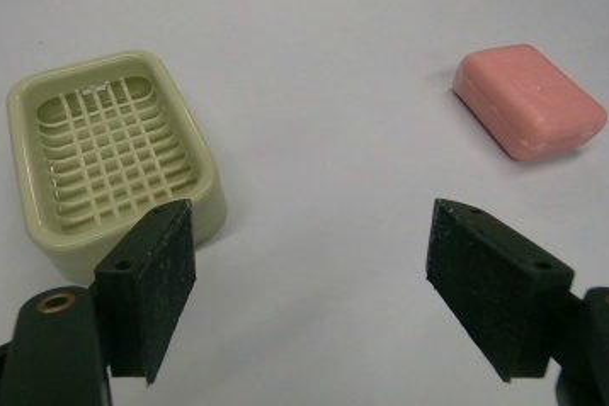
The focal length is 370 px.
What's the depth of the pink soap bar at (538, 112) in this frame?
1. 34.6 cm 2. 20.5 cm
2.
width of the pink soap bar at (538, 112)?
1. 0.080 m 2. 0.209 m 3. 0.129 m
1.
